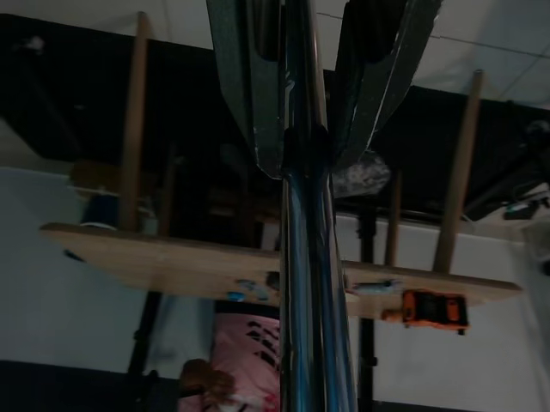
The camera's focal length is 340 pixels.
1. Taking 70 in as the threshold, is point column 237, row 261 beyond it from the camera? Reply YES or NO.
NO
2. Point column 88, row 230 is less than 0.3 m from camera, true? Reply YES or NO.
NO
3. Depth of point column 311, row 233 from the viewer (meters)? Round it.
Approximately 0.09 m.
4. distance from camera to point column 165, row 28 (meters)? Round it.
That's 0.94 m.
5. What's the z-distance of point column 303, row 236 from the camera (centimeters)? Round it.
9 cm, roughly.
